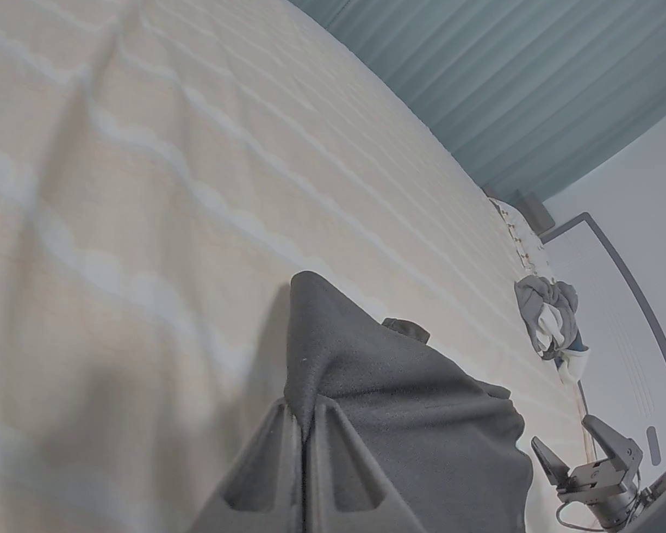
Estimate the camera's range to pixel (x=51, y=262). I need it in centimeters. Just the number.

7

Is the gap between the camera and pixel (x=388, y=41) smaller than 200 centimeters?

Yes

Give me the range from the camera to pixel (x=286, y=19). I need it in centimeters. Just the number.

56

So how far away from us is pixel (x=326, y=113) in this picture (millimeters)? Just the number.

348

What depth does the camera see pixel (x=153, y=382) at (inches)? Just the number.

3

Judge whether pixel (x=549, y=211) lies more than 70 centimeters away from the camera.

Yes

